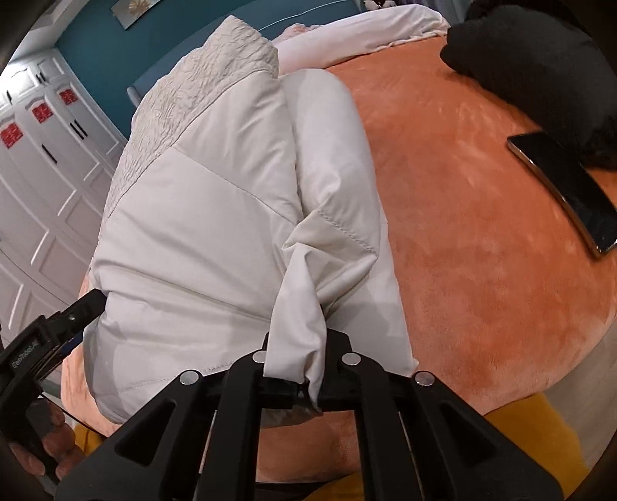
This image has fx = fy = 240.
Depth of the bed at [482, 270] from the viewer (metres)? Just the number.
0.129
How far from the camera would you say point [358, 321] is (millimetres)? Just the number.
116
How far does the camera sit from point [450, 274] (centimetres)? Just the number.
14.0
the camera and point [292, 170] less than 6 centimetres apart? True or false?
False
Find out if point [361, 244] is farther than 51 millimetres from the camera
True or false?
True
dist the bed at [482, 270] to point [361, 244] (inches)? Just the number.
3.8
